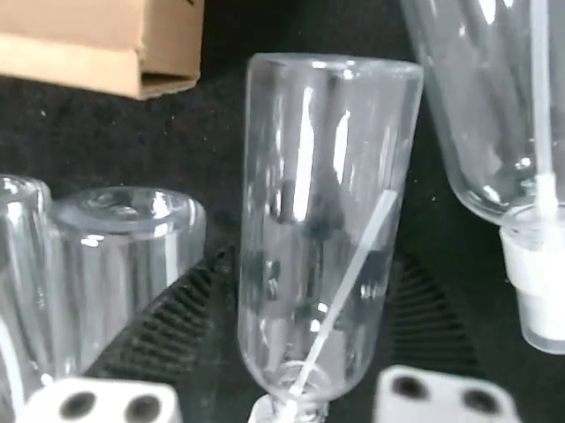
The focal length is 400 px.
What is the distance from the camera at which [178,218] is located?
0.416 ft

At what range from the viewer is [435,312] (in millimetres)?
99

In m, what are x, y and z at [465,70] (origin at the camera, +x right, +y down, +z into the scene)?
(0.046, -0.034, 0.099)

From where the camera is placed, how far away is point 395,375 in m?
0.080

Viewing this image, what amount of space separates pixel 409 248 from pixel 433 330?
0.044 m

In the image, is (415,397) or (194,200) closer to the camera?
(415,397)

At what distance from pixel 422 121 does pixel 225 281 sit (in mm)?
76

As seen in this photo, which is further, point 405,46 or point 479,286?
point 479,286

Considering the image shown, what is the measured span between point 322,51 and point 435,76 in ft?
0.105

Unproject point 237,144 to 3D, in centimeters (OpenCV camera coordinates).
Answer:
(-1.2, -2.0, 12.4)

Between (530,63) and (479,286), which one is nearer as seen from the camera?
(530,63)

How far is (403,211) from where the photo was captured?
0.130m

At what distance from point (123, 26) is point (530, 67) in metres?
0.089

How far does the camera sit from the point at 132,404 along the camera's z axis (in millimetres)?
75

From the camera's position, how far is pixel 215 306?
4.20 inches

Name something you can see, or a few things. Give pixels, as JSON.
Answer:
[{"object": "clear bottle", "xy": [327, 203]}]

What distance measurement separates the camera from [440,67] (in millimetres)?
103

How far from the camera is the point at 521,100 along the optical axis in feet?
0.317
